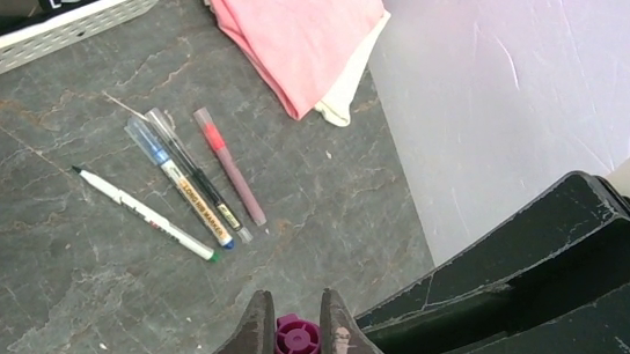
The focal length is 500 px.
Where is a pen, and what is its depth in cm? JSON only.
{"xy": [160, 223], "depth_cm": 39.6}
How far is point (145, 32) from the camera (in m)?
0.434
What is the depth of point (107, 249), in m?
0.369
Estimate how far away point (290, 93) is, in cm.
52.5
